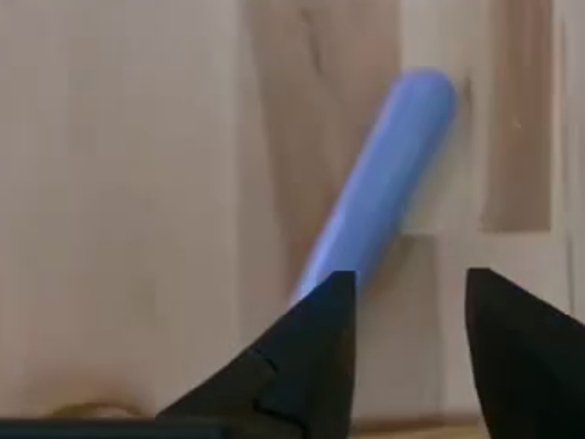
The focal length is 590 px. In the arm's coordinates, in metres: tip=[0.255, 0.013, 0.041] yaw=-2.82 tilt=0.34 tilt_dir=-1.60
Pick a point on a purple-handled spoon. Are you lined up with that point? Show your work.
Purple-handled spoon: pixel (375, 198)
Spot straight below the gripper: (380, 261)
Offset right in the picture: about -0.002 m
Offset up in the picture: about 0.017 m
Picture right, in the arm's axes = (cos(yaw), sin(yaw)) = (cos(-2.82), sin(-2.82)) = (-0.949, -0.316)
Picture up, in the arm's axes = (-sin(yaw), cos(yaw)) = (0.316, -0.949)
Move = offset right * picture right + offset up * picture up = -0.002 * (-0.949, -0.316) + 0.017 * (0.316, -0.949) = (0.007, -0.016) m
Goal = tip + move = (0.255, 0.013) + (0.007, -0.016) = (0.262, -0.003) m
Length of the move = sqrt(0.007^2 + (-0.016)^2) = 0.017 m
Lined up (within 0.02 m)? 0.017 < 0.02, so yes
